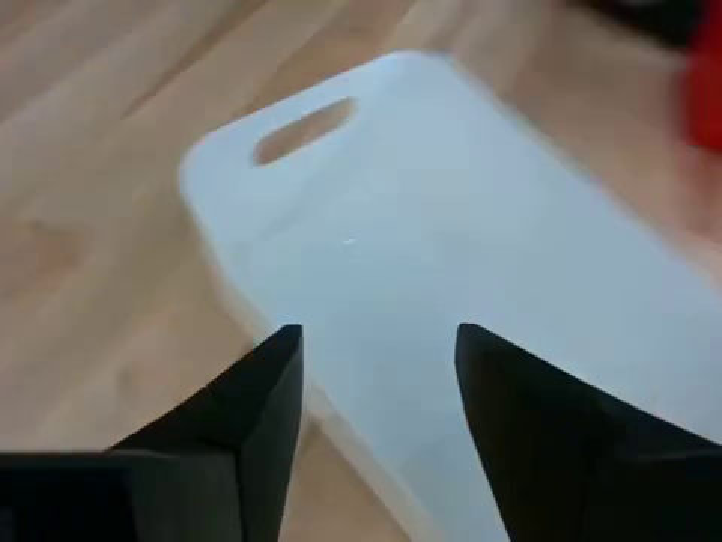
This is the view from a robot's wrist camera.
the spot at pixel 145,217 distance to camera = 0.254 metres.
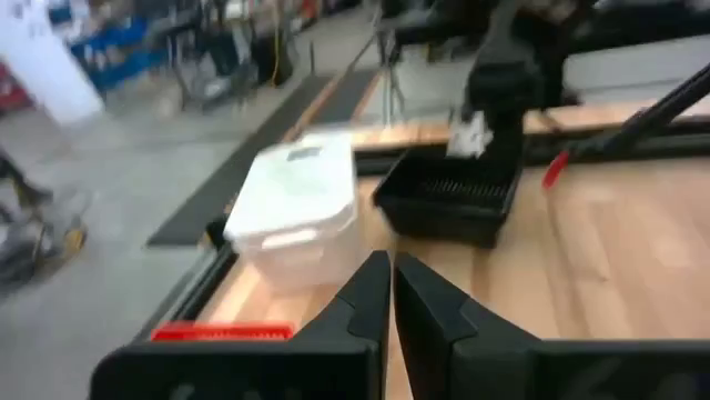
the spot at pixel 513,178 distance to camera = 0.425 metres.
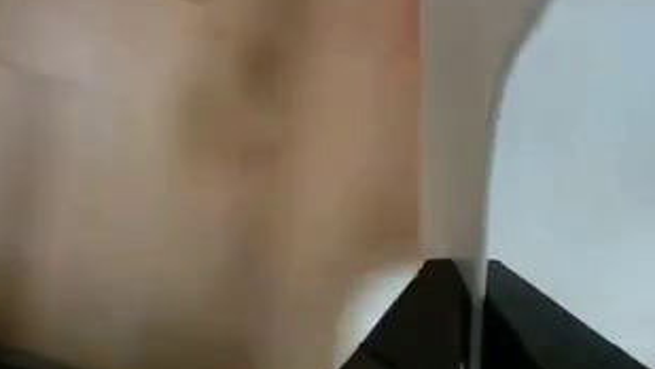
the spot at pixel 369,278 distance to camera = 0.346 metres.
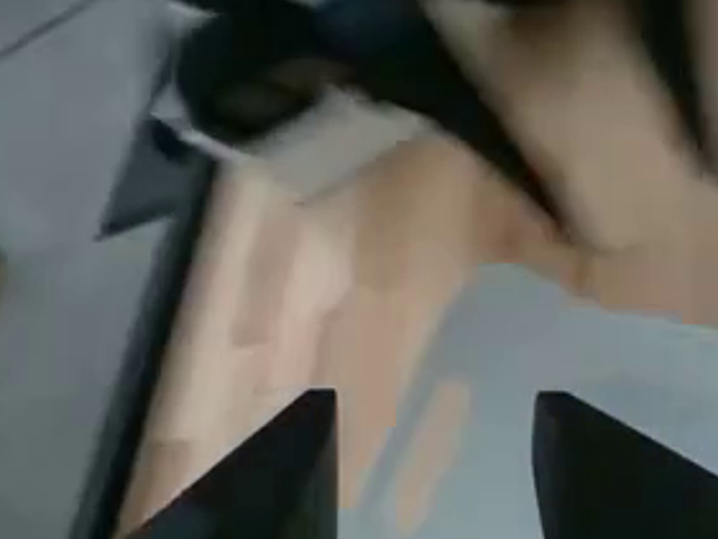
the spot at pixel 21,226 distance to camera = 2.935 metres.
